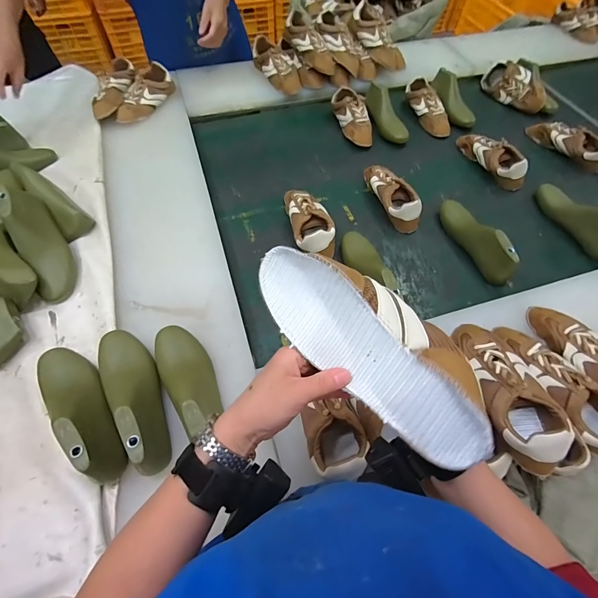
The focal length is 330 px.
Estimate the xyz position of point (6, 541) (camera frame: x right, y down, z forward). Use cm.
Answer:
(-40.4, 33.4, 45.4)

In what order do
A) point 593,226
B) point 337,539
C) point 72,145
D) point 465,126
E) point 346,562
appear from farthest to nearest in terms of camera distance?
point 465,126, point 72,145, point 593,226, point 337,539, point 346,562

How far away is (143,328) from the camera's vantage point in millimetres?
613

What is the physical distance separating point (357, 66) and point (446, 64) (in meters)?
0.40

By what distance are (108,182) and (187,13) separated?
601 mm

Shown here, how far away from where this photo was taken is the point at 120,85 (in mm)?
938

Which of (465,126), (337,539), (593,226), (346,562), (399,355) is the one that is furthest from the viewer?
(465,126)

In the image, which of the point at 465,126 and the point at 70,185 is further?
the point at 465,126

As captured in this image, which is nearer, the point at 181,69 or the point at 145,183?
the point at 145,183

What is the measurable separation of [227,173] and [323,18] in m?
0.62

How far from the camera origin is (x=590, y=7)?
133.1cm

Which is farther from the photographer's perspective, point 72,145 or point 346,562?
point 72,145

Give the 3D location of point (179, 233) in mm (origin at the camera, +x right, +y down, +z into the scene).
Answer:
(-275, -152, 758)

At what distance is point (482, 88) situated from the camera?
1.16m

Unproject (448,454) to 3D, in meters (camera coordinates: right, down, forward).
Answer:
(0.113, 0.117, 0.247)

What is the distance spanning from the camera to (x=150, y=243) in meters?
0.73

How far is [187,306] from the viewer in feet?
2.15

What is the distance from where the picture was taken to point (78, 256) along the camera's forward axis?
2.254 ft

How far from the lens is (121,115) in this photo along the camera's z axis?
3.033ft

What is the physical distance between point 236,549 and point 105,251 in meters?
0.67

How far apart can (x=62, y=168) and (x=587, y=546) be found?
132.7 cm

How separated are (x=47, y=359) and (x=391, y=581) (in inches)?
23.85

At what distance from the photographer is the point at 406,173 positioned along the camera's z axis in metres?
0.93
